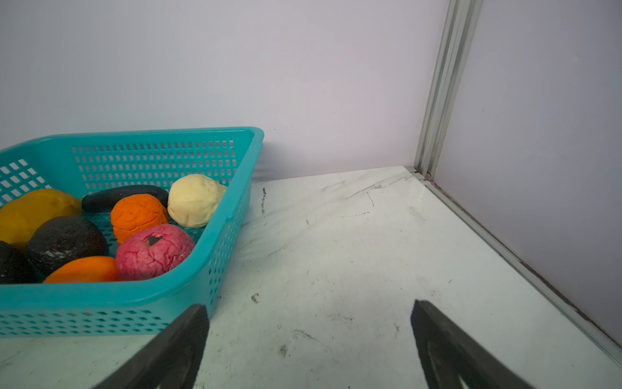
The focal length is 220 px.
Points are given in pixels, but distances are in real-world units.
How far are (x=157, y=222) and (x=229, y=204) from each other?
0.13 m

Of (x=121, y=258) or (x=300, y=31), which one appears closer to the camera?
(x=121, y=258)

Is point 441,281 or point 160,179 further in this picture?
point 160,179

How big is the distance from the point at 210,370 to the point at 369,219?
0.23 metres

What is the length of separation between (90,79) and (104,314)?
0.33 metres

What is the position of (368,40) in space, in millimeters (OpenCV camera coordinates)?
(99, -222, 352)

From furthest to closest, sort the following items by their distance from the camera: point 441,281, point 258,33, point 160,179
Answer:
point 160,179, point 258,33, point 441,281

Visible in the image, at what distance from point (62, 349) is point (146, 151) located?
241mm

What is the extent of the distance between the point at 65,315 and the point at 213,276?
0.10 m

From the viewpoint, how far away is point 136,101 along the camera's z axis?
0.34m

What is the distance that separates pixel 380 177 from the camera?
15.96 inches

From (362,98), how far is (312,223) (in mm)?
236

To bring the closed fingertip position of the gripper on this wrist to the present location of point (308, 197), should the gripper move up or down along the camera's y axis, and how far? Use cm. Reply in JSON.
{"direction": "up", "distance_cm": 3.6}

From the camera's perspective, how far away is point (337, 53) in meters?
0.35

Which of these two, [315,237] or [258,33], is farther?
[258,33]

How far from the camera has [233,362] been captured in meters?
0.18

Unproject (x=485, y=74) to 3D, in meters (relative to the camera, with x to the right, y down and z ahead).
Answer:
(0.266, -0.158, 0.324)

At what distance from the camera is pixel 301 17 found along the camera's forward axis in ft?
1.06

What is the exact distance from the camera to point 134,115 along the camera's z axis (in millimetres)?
353

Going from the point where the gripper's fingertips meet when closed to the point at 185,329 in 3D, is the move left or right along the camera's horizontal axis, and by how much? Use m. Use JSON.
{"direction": "left", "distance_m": 0.043}

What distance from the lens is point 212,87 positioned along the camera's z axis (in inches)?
13.77

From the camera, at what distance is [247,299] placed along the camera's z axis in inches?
8.70

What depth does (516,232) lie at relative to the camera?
304 mm

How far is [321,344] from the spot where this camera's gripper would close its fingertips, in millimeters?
120

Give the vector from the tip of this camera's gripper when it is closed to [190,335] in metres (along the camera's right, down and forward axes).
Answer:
(-0.043, 0.002, -0.012)

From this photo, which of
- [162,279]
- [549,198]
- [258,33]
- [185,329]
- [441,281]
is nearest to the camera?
[185,329]

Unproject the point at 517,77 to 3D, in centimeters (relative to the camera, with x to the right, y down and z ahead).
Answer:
(27.2, -13.3, 28.1)
